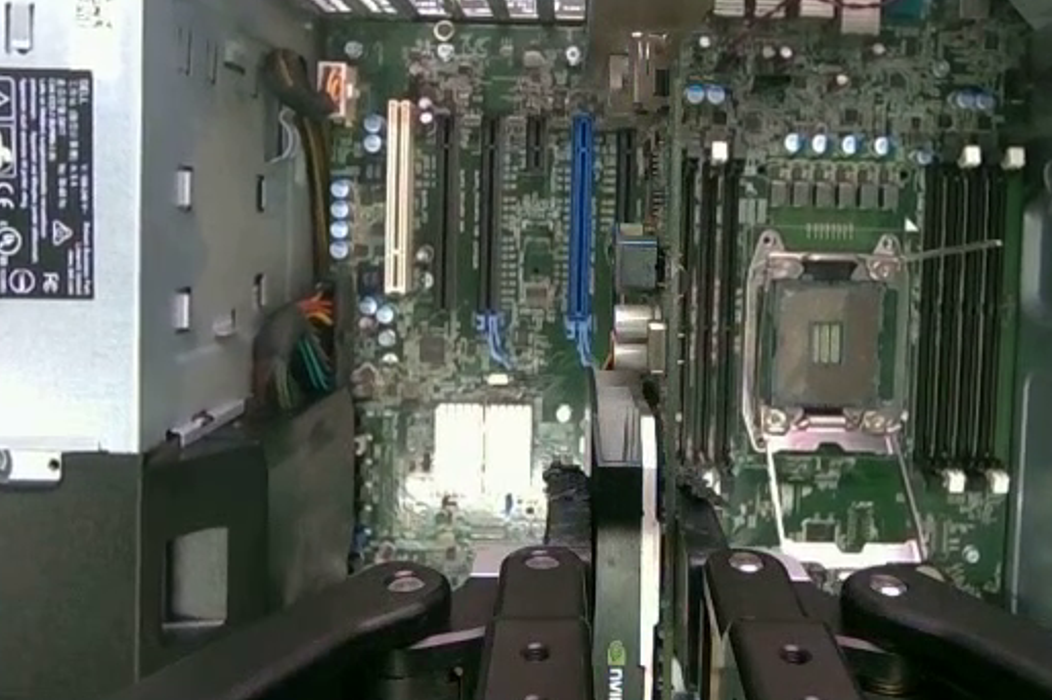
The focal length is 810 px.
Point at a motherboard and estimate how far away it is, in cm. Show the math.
Location: (758, 217)
Edge pixels: (334, 270), (1015, 290)
Apparent span = √((1015 − 334)² + (290 − 270)²) = 681 px
True span ≈ 31.6 cm
Distance from the camera = focal length × true span ÷ apparent span = 810 × 31.6 ÷ 681 = 37.6 cm
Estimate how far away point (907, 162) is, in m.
0.372
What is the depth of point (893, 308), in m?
0.374
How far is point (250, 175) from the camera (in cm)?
30.2
